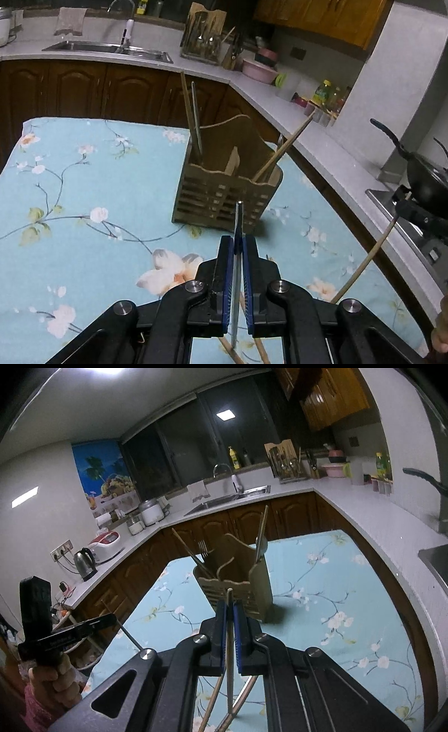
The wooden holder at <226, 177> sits 33.2 centimetres from the camera.
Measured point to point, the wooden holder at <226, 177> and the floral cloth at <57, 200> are 28.3 centimetres apart.
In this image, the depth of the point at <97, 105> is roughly 112.3 centimetres.
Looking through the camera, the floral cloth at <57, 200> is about 31.6 centimetres away.
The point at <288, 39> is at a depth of 162.7 centimetres.
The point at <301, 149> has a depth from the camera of 75.7 centimetres.
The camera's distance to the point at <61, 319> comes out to 18.5 centimetres.
